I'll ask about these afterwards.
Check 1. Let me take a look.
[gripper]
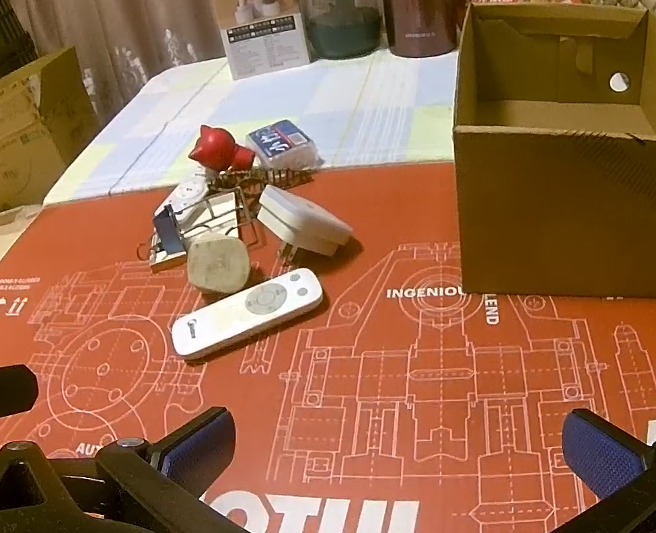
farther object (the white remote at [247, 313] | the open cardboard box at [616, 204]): white remote
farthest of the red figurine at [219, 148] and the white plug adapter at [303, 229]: red figurine
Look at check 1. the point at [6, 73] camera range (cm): 163
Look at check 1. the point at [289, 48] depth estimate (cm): 77
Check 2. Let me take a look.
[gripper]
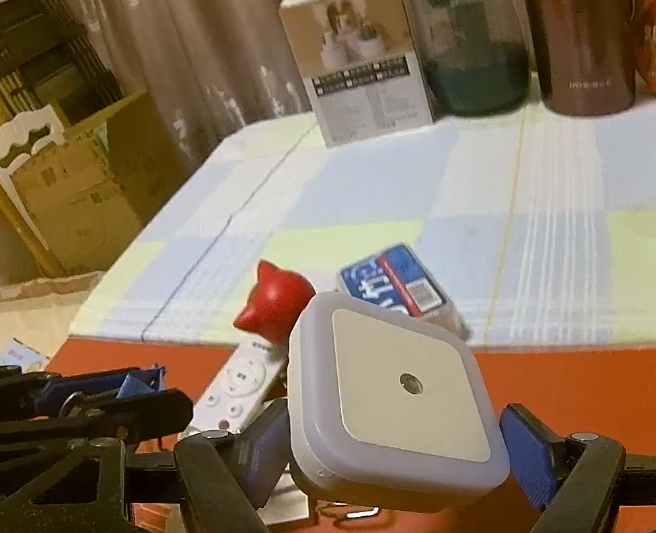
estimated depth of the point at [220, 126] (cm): 180
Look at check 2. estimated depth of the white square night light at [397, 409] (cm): 12
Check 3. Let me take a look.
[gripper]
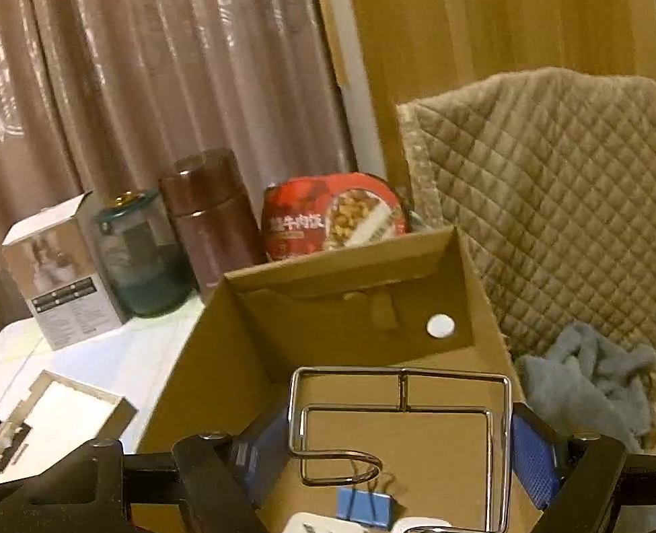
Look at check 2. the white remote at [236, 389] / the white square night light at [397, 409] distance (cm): 21
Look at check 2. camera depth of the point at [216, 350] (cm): 38
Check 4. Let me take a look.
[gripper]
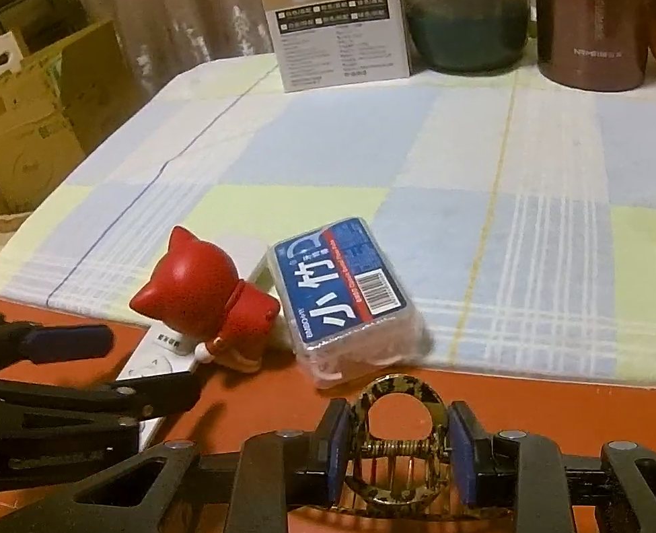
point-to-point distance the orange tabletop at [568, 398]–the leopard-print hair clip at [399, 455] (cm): 11
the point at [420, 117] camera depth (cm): 41
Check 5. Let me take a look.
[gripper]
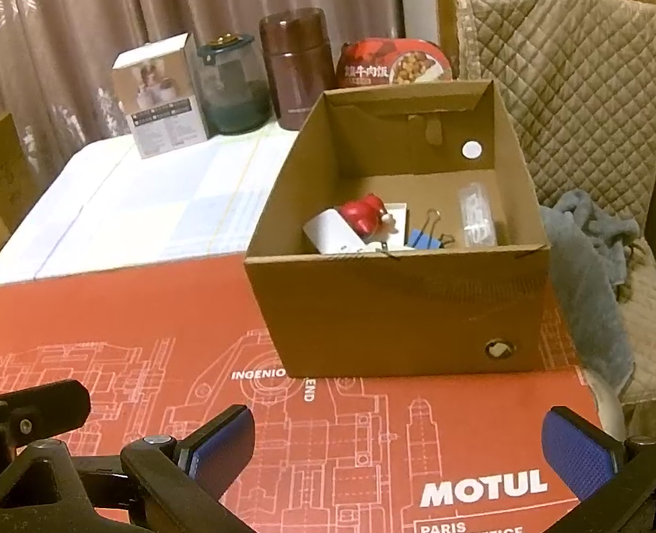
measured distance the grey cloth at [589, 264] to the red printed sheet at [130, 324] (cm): 67
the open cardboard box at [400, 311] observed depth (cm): 36
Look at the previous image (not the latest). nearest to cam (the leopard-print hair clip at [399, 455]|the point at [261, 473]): point at [261, 473]
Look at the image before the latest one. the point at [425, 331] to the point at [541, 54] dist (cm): 34
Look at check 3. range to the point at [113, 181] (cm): 151
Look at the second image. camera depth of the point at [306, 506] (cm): 24
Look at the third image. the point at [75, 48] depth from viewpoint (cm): 134
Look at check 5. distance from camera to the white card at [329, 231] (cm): 49
